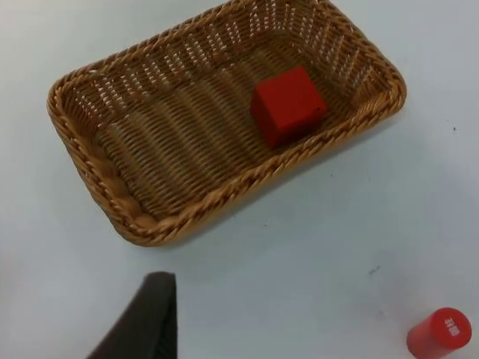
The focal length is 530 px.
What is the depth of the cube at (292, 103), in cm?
51.5
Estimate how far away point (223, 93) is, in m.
0.554
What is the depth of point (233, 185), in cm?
44.7
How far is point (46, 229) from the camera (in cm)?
49.7
